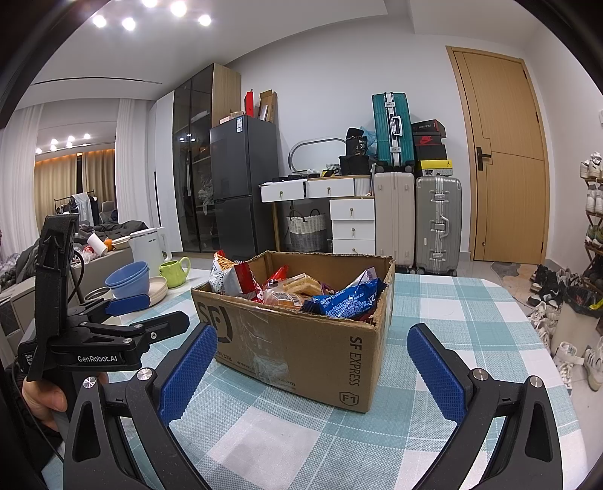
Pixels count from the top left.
The depth of the point at 285,423 is 0.18 m.
Comparing how far the blue foil packet at 347,302 and the red-and-white chip bag at 232,279 are from the camera, the farther is the red-and-white chip bag.
The z-distance from the camera to the point at 299,307 is 0.27 m.
Between the red-and-white chip bag at 232,279 and the blue foil packet at 347,302, the distance is 0.11 m.
Measured from the camera, the point at 133,166 is 2.65 m away.
Depth-wise, the point at 156,167 exceeds the point at 424,235 by 1.16 m.
